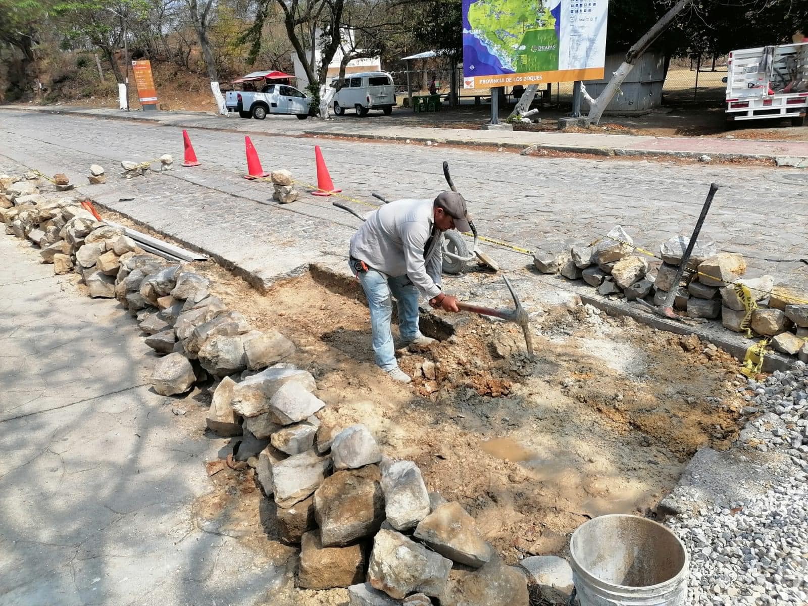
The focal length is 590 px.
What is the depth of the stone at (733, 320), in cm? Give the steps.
Edge pixels: (721, 306), (742, 330)
Actual size ≈ 22.8 cm
Size in pixels = √((742 - 721)² + (330 - 306)²) = 32 px
Distance = focal length × actual size / size in pixels = 590 × 22.8 / 32 = 420.4 cm
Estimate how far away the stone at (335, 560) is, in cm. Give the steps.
Edge pixels: (299, 560), (365, 560)
Actual size ≈ 30.2 cm
Size in pixels = 365 - 299 = 66 px
Distance = focal length × actual size / size in pixels = 590 × 30.2 / 66 = 270.0 cm
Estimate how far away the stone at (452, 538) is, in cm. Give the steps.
Edge pixels: (430, 513), (481, 566)
Actual size ≈ 30.5 cm
Size in pixels = √((481 - 430)² + (566 - 513)²) = 74 px
Distance = focal length × actual size / size in pixels = 590 × 30.5 / 74 = 243.2 cm
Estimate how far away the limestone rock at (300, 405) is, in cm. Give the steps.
Edge pixels: (274, 422), (307, 389)
Actual size ≈ 26.4 cm
Size in pixels = √((307 - 274)² + (422 - 389)²) = 47 px
Distance = focal length × actual size / size in pixels = 590 × 26.4 / 47 = 331.4 cm
